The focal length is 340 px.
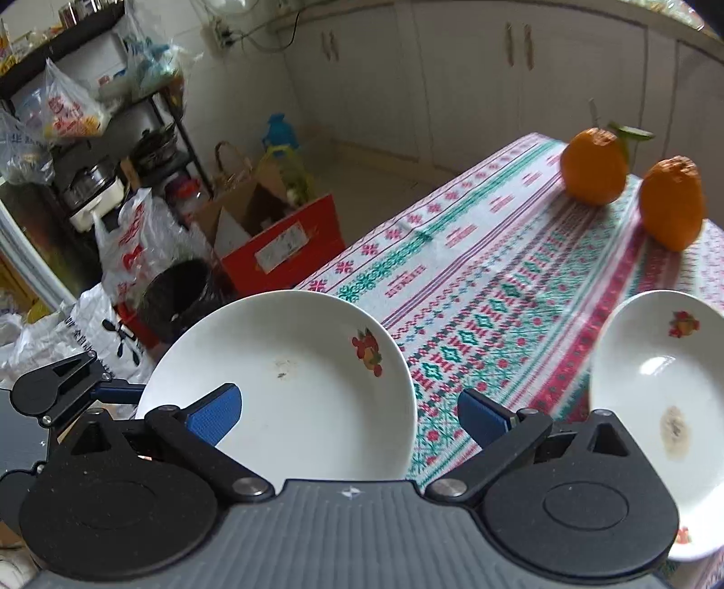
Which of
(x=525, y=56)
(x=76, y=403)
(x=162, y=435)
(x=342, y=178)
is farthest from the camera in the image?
(x=342, y=178)

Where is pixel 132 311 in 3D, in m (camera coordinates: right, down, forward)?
(-0.768, 0.001, 1.004)

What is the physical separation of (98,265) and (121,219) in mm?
275

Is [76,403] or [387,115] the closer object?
[76,403]

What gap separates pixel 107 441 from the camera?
6.3cm

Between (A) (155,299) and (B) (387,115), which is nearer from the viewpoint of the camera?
(A) (155,299)

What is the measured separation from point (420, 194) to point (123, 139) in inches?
53.32

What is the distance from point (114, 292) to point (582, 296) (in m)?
1.284

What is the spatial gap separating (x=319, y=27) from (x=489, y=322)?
1.515m

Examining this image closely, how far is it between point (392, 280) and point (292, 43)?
5.398 ft

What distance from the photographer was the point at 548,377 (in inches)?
7.35

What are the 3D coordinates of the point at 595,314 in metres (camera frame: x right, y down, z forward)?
(0.183, 0.002, 0.205)

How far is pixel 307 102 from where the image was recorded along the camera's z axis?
4.986 ft

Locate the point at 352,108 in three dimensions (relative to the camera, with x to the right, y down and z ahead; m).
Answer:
(0.004, -0.930, 1.345)

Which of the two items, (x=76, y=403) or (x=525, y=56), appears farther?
(x=525, y=56)

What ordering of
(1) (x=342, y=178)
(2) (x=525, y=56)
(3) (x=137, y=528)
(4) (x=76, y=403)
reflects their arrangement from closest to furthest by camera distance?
1. (3) (x=137, y=528)
2. (4) (x=76, y=403)
3. (2) (x=525, y=56)
4. (1) (x=342, y=178)

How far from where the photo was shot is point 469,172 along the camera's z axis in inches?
13.91

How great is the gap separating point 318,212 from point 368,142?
88.8cm

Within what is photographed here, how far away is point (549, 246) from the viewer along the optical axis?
0.842 ft

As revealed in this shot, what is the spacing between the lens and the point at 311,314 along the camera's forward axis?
20.3 centimetres

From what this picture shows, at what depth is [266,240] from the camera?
0.739m

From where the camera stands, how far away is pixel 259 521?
48 millimetres

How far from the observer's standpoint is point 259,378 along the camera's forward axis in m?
0.203
